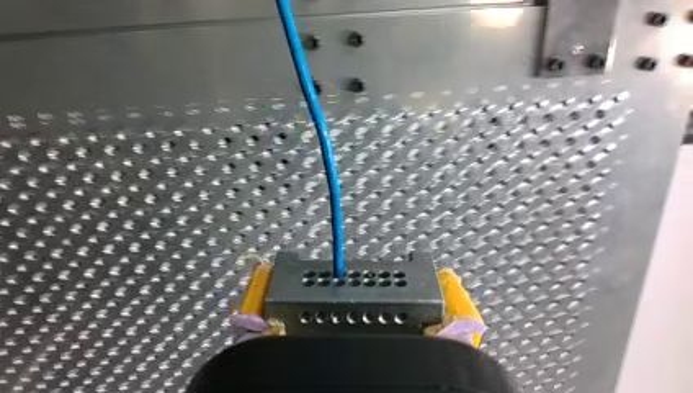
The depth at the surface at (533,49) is 34.7 centimeters.
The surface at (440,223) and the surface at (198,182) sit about 19.3 centimeters from each other.
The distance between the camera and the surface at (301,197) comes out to 38.6 centimeters.
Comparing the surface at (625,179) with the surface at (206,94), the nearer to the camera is the surface at (206,94).
